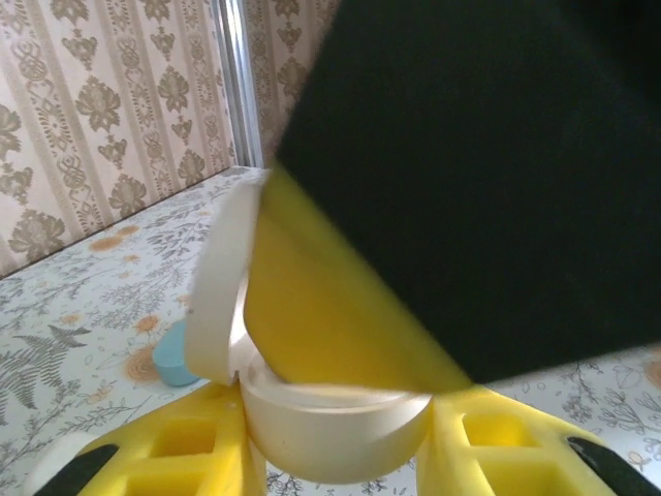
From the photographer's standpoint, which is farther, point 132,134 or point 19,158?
point 132,134

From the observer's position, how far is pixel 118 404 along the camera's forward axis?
293 mm

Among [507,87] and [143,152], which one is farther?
[143,152]

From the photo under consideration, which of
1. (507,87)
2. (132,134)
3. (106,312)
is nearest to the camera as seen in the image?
(507,87)

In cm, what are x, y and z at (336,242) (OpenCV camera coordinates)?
(0.0, -0.1, 4.4)

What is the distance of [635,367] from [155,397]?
0.361 metres

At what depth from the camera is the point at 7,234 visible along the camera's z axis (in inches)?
18.69

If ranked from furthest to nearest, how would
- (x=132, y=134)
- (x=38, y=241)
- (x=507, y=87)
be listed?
(x=132, y=134)
(x=38, y=241)
(x=507, y=87)

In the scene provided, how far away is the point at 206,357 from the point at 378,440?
32 mm

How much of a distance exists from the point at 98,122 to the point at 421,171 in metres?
0.639

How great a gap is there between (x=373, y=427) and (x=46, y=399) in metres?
0.336

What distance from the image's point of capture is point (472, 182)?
3.9cm

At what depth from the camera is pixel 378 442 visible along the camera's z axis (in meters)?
0.066

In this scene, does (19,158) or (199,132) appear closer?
(19,158)

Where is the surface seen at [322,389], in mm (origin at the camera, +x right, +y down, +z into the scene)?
(-2, 23, 66)

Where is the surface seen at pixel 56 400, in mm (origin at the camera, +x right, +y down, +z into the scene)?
(-209, 114, 299)

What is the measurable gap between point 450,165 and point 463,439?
0.147 ft

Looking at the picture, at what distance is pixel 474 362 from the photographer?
4.4cm

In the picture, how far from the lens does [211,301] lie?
0.209 ft

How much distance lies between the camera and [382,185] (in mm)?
42

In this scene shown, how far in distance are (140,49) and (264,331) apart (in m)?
0.679

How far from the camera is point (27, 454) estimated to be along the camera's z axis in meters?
0.262

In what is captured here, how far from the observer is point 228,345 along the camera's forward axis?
0.066 meters
